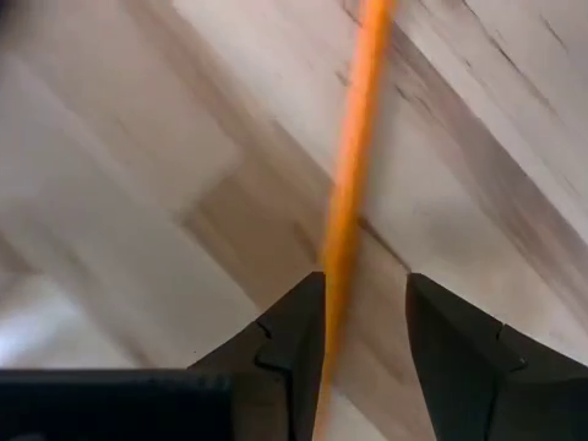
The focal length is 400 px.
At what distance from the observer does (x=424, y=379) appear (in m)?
0.086

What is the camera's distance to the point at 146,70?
0.123m

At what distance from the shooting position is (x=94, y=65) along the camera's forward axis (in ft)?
0.410

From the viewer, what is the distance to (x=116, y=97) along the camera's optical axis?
12.5 centimetres

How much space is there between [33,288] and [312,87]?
0.361ft

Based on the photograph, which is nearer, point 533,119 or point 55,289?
point 533,119

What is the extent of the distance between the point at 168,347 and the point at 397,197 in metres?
0.088

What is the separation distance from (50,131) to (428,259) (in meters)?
0.122

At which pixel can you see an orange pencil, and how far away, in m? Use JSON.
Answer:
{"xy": [352, 184], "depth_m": 0.119}

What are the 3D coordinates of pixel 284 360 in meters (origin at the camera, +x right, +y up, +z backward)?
(-0.001, -0.022, -0.063)

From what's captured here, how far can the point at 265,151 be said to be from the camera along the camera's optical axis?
12.1 centimetres

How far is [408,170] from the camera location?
0.117 metres

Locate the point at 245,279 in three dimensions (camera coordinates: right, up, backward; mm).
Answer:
(-15, -19, -127)

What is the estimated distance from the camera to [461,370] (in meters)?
0.065

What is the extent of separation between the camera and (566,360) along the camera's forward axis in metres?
0.056

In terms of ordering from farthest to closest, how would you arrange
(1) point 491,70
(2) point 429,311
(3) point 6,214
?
(3) point 6,214
(1) point 491,70
(2) point 429,311

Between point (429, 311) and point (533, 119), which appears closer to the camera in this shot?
point (429, 311)

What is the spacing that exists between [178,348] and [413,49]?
11.8 centimetres
